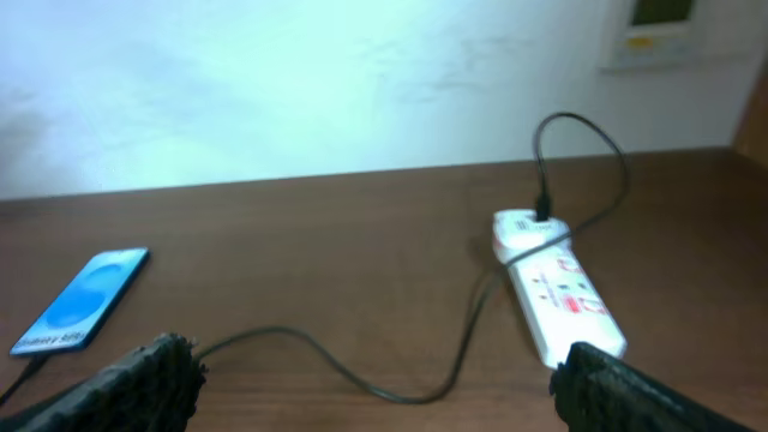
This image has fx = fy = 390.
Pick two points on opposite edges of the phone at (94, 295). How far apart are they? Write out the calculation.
True size ~ 15.3 cm
Edges: (44, 352), (136, 249)
Apparent size = sqrt((136 - 44)**2 + (352 - 249)**2) = 138 px
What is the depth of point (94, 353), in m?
0.37
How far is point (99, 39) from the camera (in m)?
0.55
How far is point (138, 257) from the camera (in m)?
0.49
